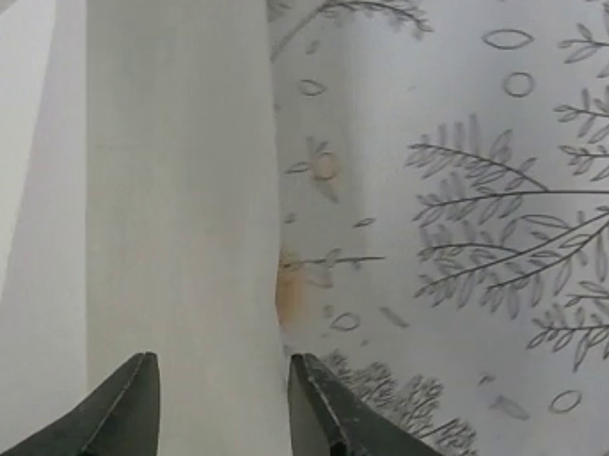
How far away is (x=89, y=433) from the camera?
9.2cm

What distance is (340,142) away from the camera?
0.646 ft

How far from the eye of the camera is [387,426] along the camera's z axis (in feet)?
0.33

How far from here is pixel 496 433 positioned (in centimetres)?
16.7

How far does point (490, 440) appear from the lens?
16.8 centimetres

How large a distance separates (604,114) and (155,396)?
0.11 meters

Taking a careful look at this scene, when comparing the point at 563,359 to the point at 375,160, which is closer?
the point at 563,359

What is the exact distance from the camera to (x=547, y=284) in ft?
0.53

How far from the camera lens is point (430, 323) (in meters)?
0.18

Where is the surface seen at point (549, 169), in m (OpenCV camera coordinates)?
(0.054, -0.013, 0.164)

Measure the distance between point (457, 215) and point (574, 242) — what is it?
0.092 ft

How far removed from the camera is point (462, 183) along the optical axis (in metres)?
0.18

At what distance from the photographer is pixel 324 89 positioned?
7.91 inches

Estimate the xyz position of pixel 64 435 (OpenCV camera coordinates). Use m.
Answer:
(-0.033, 0.029, 0.092)

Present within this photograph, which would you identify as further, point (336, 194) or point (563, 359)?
point (336, 194)

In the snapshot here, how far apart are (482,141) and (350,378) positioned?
0.07 meters

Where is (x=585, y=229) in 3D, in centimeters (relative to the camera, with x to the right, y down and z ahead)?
(6.1, 0.1, 15.9)

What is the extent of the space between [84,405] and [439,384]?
9.9 cm

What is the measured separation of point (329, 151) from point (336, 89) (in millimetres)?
17

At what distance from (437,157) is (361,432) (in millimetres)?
98

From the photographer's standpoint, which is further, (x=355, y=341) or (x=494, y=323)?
(x=355, y=341)
